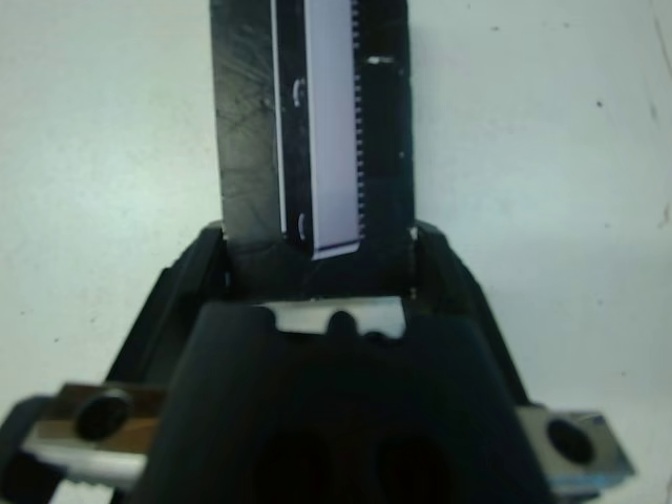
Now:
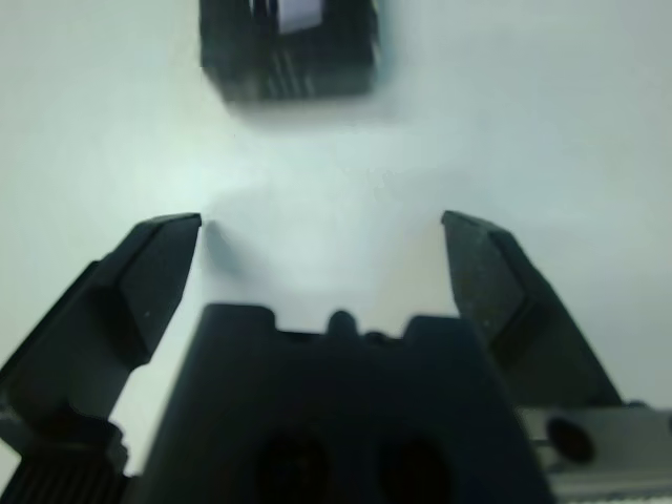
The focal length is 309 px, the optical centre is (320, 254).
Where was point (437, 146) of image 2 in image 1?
hidden
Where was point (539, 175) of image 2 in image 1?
[534, 349]
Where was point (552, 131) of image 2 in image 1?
[543, 309]
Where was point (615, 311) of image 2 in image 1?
hidden
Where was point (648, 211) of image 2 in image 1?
[616, 365]
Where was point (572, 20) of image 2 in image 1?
[559, 205]
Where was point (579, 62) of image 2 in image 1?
[563, 244]
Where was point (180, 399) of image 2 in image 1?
on the gripper
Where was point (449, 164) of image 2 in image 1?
hidden
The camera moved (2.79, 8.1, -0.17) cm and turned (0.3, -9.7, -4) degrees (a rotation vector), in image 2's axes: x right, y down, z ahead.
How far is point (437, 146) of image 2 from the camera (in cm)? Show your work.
Match in image 1: hidden, so can't triangulate
Estimated depth ≈ 12.2 cm
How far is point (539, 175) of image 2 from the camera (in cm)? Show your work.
Match in image 1: (534, 349)
Lens distortion: small
Without the rotation = (534, 349) rotated by (-0.3, 9.7, 4) degrees = (614, 384)
Shift in y = 384 - 175 = 209 px
Pixels from centre = 384 - 254 = 130 px
Depth = (focal length * move down - pixels from centre * move ahead) / shift = (309 * 8.1 - 130 * (-0.17)) / 209 = (2502.9 - (-22.1)) / 209 = 2525 / 209 = 12.1 cm
